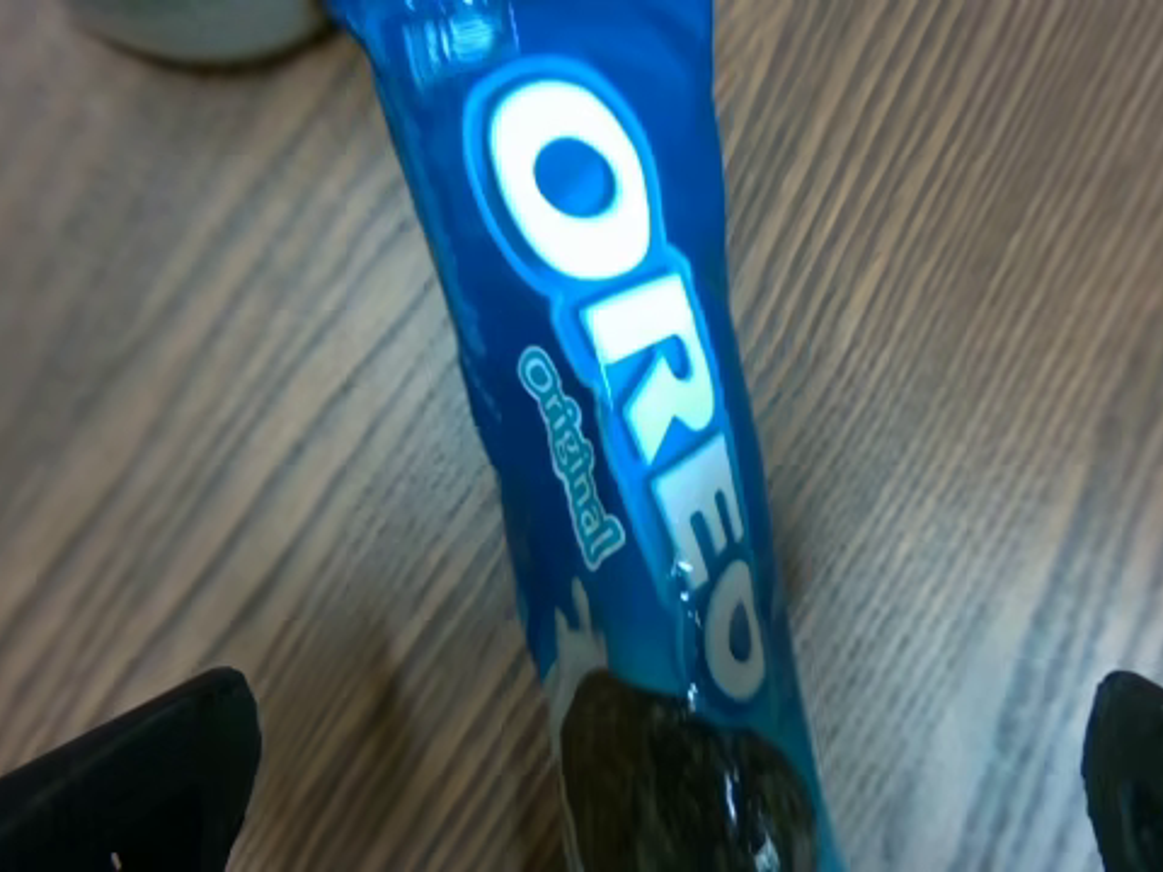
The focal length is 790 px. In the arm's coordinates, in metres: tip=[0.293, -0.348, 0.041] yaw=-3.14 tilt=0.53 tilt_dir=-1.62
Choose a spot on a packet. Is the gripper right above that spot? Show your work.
Packet: at (546, 93)
Going straight down, the gripper lands at: (644, 642)
Gap right in the picture ≈ -0.016 m
Gap up in the picture ≈ 0.081 m
Picture right, in the arm's axes = (cos(yaw), sin(yaw)) = (cos(-3.14), sin(-3.14)) = (-1.000, -0.002)
Picture up, in the arm's axes = (-sin(yaw), cos(yaw)) = (0.002, -1.000)
Move = gap right × picture right + gap up × picture up = -0.016 × (-1.000, -0.002) + 0.081 × (0.002, -1.000) = (0.016, -0.081) m
New position = tip + move = (0.293, -0.348) + (0.016, -0.081) = (0.309, -0.429) m
Distance to move = √(0.016² + (-0.081)²) = 0.083 m
Lined up (within 0.02 m)? 0.083 ≥ 0.02, so no
